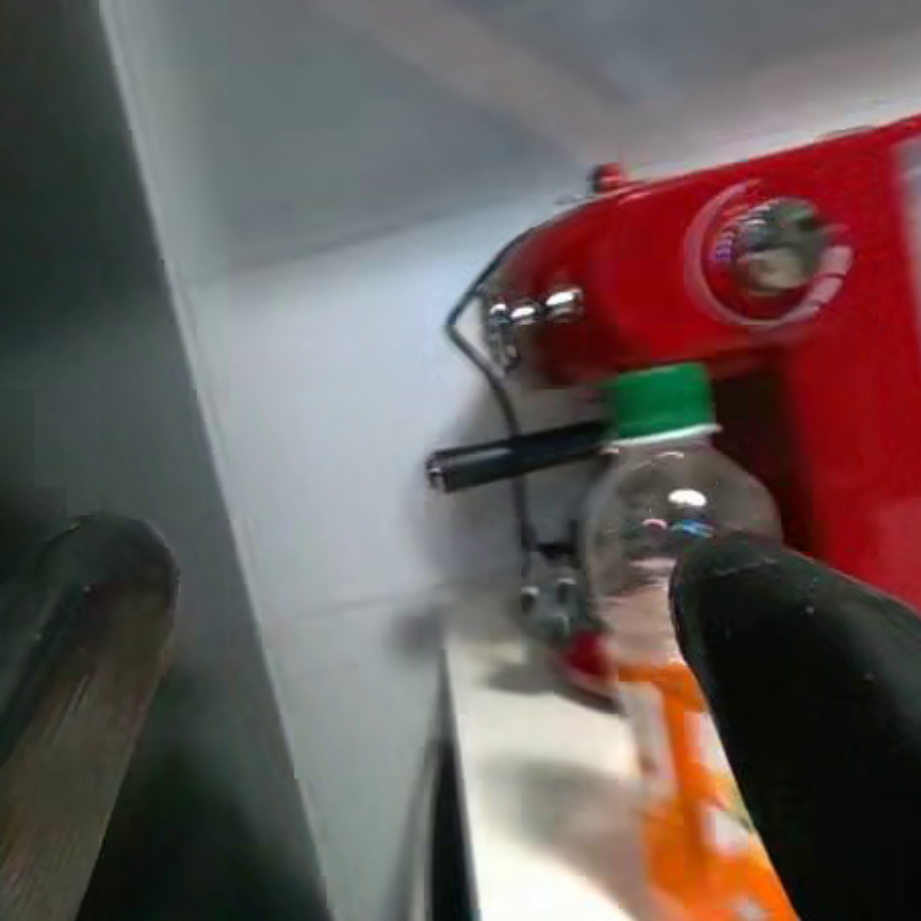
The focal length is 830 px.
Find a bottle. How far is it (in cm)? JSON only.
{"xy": [672, 491], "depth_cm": 25.3}
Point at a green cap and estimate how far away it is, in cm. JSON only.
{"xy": [654, 400], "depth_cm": 25.4}
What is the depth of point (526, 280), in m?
0.450
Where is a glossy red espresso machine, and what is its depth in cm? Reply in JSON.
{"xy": [830, 272], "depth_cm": 41.3}
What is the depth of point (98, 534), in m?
0.089
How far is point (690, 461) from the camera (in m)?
0.253
